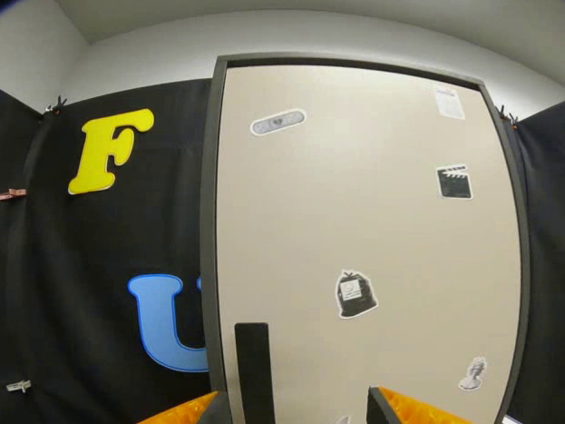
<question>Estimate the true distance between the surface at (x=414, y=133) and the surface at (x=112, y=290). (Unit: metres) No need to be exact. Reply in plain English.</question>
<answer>The surface at (x=112, y=290) lies at a distance from the surface at (x=414, y=133) of about 0.78 metres.</answer>
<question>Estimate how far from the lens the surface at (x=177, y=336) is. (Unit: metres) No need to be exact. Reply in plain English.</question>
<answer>The surface at (x=177, y=336) lies at roughly 0.65 metres from the camera.</answer>
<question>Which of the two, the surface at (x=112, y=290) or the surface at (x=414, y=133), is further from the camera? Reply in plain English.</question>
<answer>Between the surface at (x=112, y=290) and the surface at (x=414, y=133), the more distant from the lens is the surface at (x=112, y=290).</answer>
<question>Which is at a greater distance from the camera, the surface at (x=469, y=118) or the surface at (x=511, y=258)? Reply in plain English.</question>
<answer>Comparing how far the surface at (x=469, y=118) and the surface at (x=511, y=258) are from the camera, the farther is the surface at (x=469, y=118).</answer>
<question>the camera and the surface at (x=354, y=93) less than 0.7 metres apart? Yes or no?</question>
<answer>yes</answer>
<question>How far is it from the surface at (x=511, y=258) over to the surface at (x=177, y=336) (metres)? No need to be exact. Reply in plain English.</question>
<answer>The surface at (x=511, y=258) and the surface at (x=177, y=336) sit about 0.72 metres from each other.</answer>
